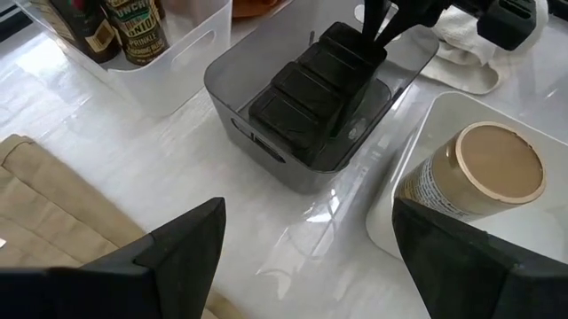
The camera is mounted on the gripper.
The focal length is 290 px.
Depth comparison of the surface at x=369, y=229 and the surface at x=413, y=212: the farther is the surface at x=369, y=229.
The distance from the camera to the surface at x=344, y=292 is twenty-five centimetres.
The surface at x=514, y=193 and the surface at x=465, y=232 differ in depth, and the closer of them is the surface at x=465, y=232.
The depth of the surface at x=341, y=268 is twenty-six centimetres.
